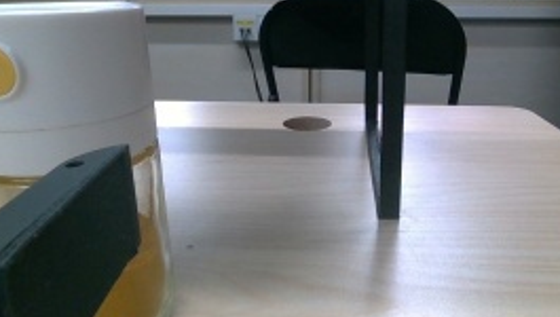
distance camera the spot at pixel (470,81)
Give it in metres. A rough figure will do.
1.55 metres
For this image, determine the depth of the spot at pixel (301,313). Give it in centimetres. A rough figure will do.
23 centimetres
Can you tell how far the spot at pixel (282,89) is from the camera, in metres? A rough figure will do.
1.63 metres
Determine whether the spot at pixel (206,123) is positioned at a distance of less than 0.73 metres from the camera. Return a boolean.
true
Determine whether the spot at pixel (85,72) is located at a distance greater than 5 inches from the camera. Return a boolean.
true
